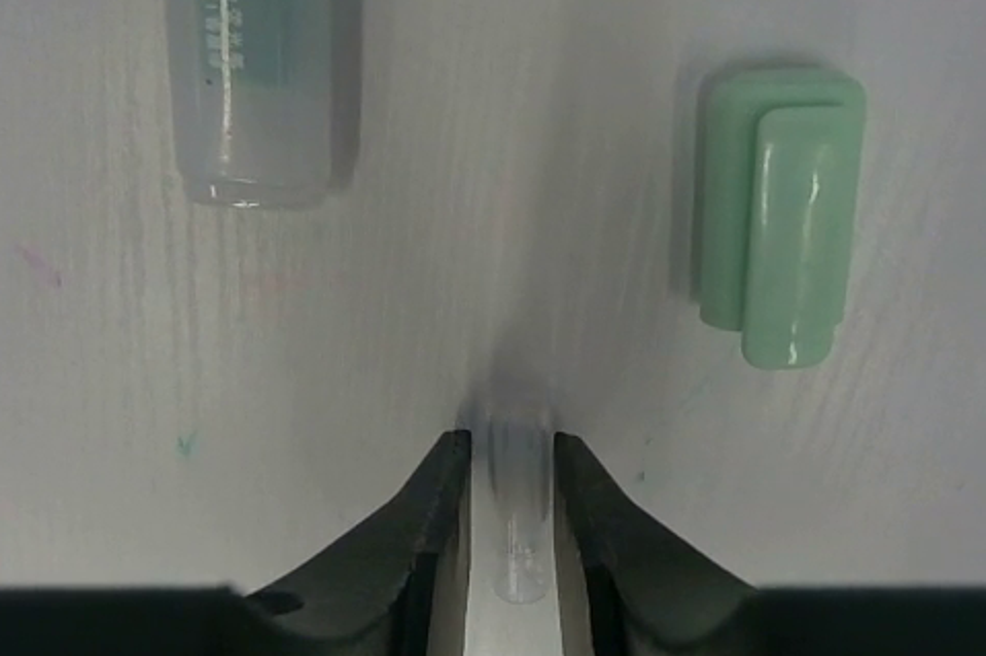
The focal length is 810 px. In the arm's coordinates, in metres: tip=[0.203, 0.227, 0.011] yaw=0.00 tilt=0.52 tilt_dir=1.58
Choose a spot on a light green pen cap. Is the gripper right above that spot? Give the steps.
Light green pen cap: pixel (785, 128)
Going straight down, the gripper lands at: (511, 446)
Offset right in the image ≈ 0.040 m
Offset up in the image ≈ 0.059 m
Image right, in the arm's axes = (cos(yaw), sin(yaw)) = (cos(0.00), sin(0.00)) = (1.000, 0.000)
Image up, in the arm's axes = (-sin(yaw), cos(yaw)) = (0.000, 1.000)
Move = offset right · image right + offset up · image up = 0.040 · (1.000, 0.000) + 0.059 · (0.000, 1.000) = (0.040, 0.059) m
New position = tip + move = (0.203, 0.227) + (0.040, 0.059) = (0.243, 0.286) m
Distance to move = √(0.040² + 0.059²) = 0.071 m
Lined up (within 0.02 m)? 0.071 ≥ 0.02, so no
